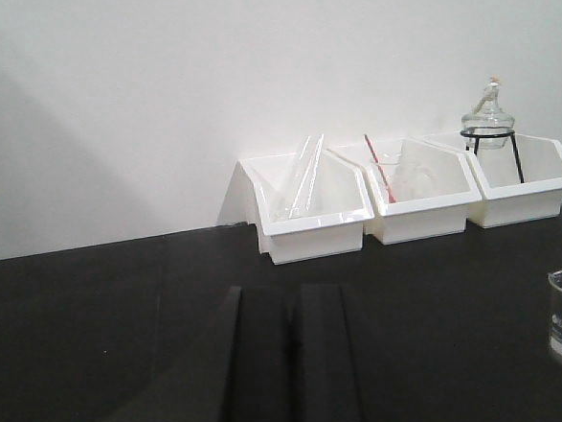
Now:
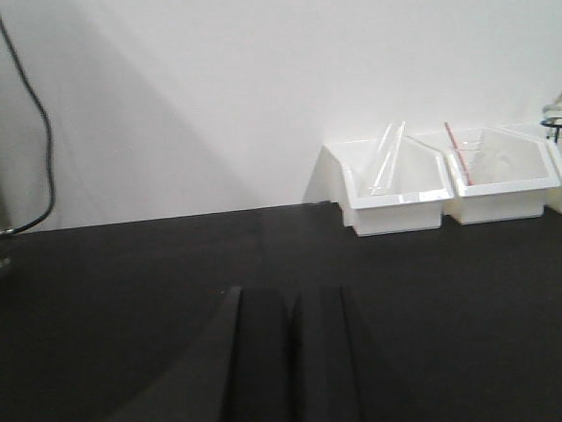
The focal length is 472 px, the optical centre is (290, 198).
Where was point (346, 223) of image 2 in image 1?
[261, 250]
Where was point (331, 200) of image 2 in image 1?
[248, 221]
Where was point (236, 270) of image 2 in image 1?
[130, 317]
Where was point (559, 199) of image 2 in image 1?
[481, 213]
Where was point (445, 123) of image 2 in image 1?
[365, 134]
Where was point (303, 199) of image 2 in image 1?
[218, 221]
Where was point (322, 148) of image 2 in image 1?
[236, 164]
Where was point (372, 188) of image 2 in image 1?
[290, 209]
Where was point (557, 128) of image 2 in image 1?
[477, 138]
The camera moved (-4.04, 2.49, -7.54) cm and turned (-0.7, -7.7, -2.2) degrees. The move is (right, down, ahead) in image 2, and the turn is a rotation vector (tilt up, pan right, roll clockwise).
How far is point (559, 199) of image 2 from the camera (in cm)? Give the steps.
Match in image 1: (481, 213)
Lens distortion: small
With the camera's turn undone = (481, 213) rotated by (0.7, 7.7, 2.2) degrees = (559, 217)
Disparity in y = 217 - 199 = 18 px
Pixels from centre = 217 - 198 = 19 px
Depth = (focal length * move down - pixels from centre * move ahead) / disparity = (472 * 2.49 - 19 * (-7.54)) / 18 = (1175.28 - (-143.26)) / 18 = 1318.54 / 18 = 73.3 cm
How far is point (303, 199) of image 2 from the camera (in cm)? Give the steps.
Match in image 1: (218, 221)
Lens distortion: small
With the camera's turn undone = (218, 221) rotated by (0.7, 7.7, 2.2) degrees = (281, 213)
Disparity in x = 281 - 303 = -22 px
Pixels from centre = 281 - 290 = -9 px
Depth = (focal length * move right - pixels from centre * move ahead) / disparity = (472 * (-4.04) - (-9) * (-7.54)) / (-22) = (-1906.88 - 67.86) / (-22) = -1974.74 / (-22) = 89.8 cm
